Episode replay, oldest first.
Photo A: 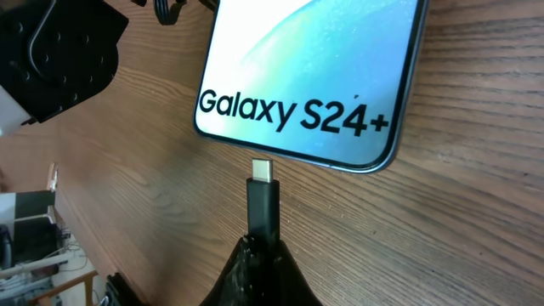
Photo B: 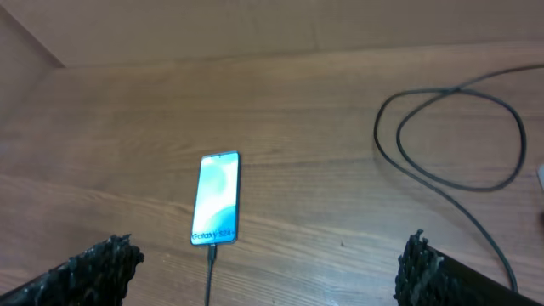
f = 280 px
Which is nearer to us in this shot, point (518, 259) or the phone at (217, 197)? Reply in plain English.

Point (518, 259) sits closer.

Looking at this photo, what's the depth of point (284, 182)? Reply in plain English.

Its depth is about 44.2 centimetres.

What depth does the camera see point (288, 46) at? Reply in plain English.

60.7 centimetres, roughly.

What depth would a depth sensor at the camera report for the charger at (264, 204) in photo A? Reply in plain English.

Approximately 8.8 centimetres.

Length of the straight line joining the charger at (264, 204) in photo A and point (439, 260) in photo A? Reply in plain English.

Close to 16.6 centimetres.

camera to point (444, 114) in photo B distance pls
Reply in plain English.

It's 43.2 centimetres away.

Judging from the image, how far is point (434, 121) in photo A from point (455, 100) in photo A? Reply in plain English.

Roughly 1.8 centimetres in a straight line.

